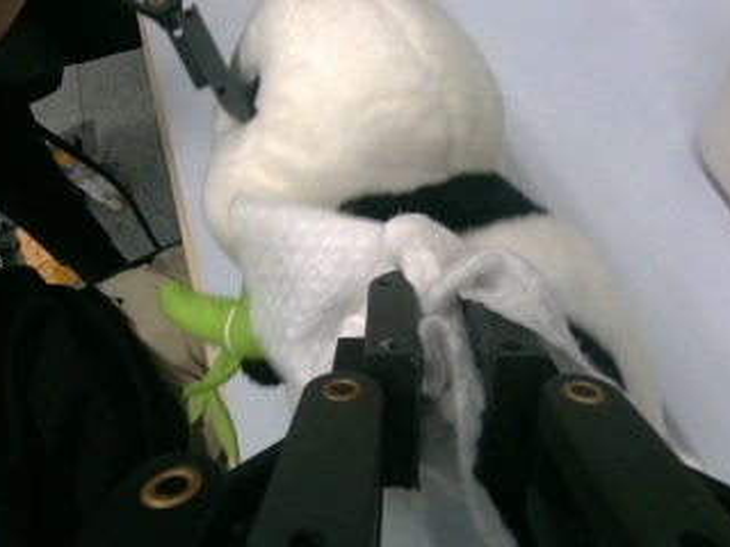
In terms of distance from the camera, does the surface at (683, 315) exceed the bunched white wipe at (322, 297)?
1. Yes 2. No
1
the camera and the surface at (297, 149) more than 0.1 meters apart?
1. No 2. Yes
2
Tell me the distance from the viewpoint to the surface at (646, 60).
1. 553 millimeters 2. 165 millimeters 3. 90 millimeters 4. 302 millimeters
4
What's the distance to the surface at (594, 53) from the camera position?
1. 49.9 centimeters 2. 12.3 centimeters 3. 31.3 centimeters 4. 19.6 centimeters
3
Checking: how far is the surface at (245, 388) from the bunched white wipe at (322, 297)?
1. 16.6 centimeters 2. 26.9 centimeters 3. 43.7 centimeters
1
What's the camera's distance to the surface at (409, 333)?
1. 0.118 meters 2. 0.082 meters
2
